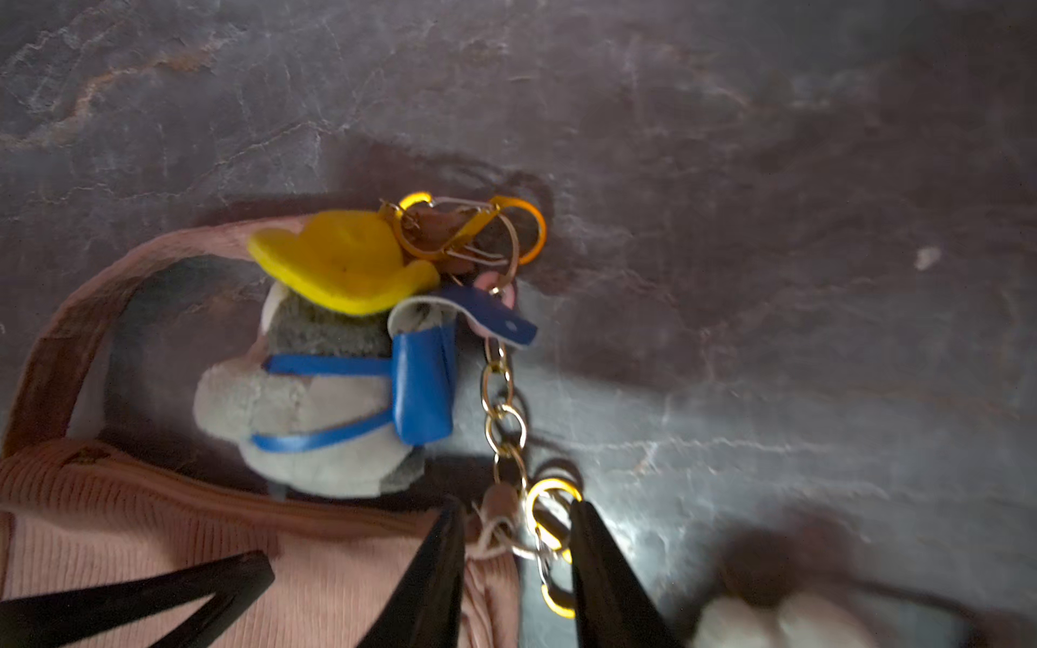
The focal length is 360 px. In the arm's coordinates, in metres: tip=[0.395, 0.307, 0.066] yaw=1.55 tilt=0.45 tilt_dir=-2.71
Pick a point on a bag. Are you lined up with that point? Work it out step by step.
Bag: pixel (102, 518)
Spot straight below the gripper: (540, 444)
Error right in the image ~ -0.189 m
Error up in the image ~ -0.039 m
Image right, in the arm's axes = (cos(yaw), sin(yaw)) = (cos(1.55), sin(1.55)) = (0.021, 1.000)
Image up, in the arm's axes = (-sin(yaw), cos(yaw)) = (-1.000, 0.021)
Move = error right * image right + error up * image up = -0.189 * (0.021, 1.000) + (-0.039) * (-1.000, 0.021) = (0.035, -0.190) m
New position = tip + move = (0.395, 0.307) + (0.035, -0.190) = (0.430, 0.117) m
Distance to move = sqrt(0.035**2 + (-0.190)**2) = 0.193 m
Lined up (within 0.02 m)? 0.193 >= 0.02, so no
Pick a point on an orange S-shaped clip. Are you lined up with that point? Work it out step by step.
Orange S-shaped clip: pixel (487, 210)
Spot straight below the gripper: (540, 444)
Error right in the image ~ -0.021 m
Error up in the image ~ 0.085 m
Image right, in the arm's axes = (cos(yaw), sin(yaw)) = (cos(1.55), sin(1.55)) = (0.021, 1.000)
Image up, in the arm's axes = (-sin(yaw), cos(yaw)) = (-1.000, 0.021)
Move = error right * image right + error up * image up = -0.021 * (0.021, 1.000) + 0.085 * (-1.000, 0.021) = (-0.085, -0.019) m
New position = tip + move = (0.395, 0.307) + (-0.085, -0.019) = (0.310, 0.288) m
Distance to move = sqrt((-0.085)**2 + (-0.019)**2) = 0.087 m
Lined up (within 0.02 m)? 0.087 >= 0.02, so no
